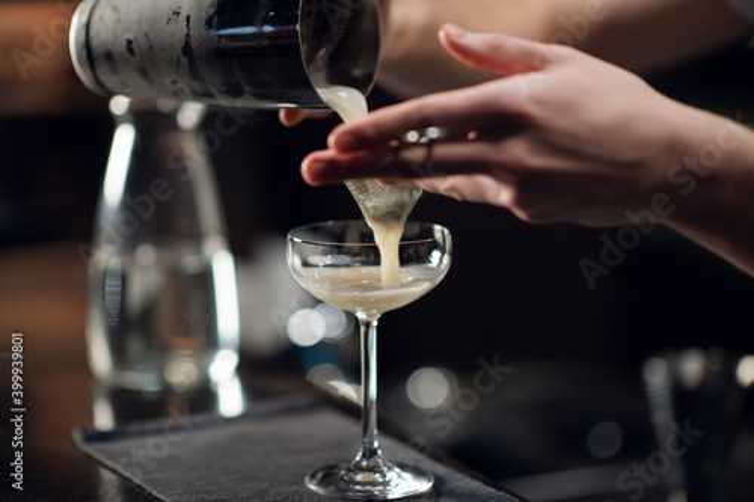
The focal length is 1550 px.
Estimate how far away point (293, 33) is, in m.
0.83
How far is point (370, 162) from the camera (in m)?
0.76
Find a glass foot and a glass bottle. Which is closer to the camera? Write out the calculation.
Glass foot: at (370, 481), depth ≈ 85.0 cm
Glass bottle: at (162, 257), depth ≈ 107.2 cm
Depths: 85.0 < 107.2
Closer to the camera: glass foot
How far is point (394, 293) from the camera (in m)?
0.86
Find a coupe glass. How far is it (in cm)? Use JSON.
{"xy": [368, 296], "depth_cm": 86.6}
